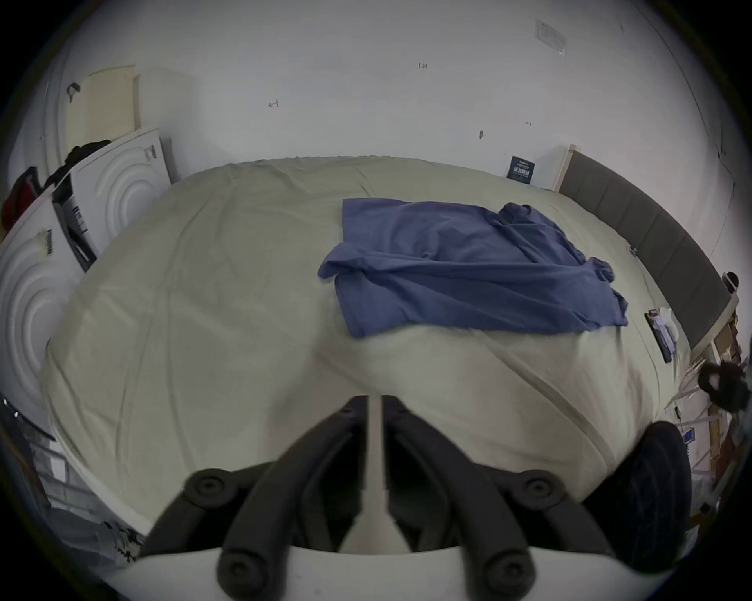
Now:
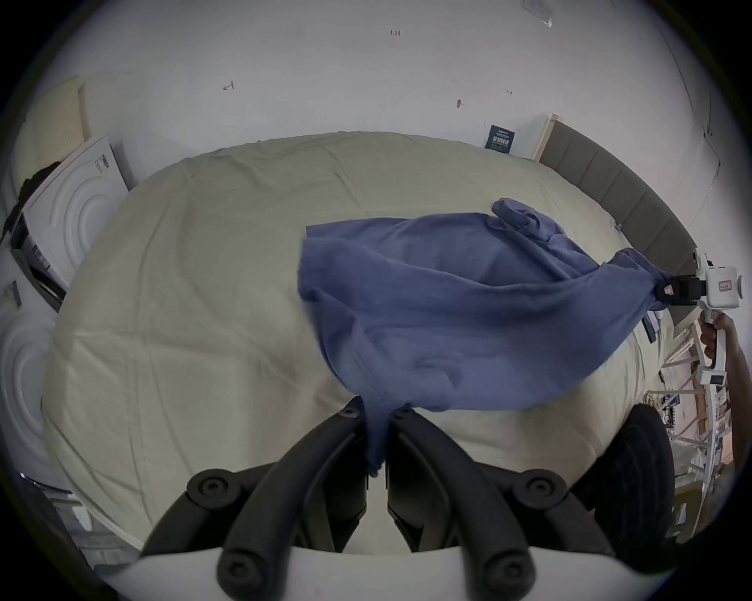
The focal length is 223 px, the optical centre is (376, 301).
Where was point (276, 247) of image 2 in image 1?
[303, 236]
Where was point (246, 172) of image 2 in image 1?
[283, 179]
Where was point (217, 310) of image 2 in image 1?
[242, 278]
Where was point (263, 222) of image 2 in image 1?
[294, 217]
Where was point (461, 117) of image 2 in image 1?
[484, 148]
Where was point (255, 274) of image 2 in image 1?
[282, 253]
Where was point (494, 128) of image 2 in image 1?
[514, 159]
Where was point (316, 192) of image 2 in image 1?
[344, 199]
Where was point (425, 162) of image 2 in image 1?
[447, 184]
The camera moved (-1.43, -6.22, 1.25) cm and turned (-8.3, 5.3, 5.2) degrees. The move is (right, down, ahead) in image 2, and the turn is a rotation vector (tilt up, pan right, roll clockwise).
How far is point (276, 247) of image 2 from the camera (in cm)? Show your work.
In image 1: (303, 236)
Lens distortion: too large to triangulate
Depth ~ 29.2 cm
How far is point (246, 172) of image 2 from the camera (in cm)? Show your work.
In image 1: (283, 179)
Lens distortion: too large to triangulate
Depth ~ 43.7 cm
